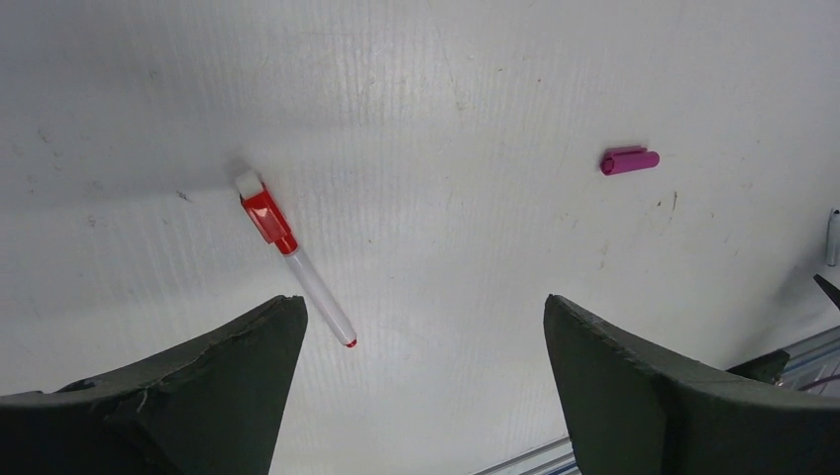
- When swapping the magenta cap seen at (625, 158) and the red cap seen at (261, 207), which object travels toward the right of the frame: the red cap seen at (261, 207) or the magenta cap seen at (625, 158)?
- The red cap
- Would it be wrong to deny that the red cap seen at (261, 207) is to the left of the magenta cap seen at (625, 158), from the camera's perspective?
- Yes
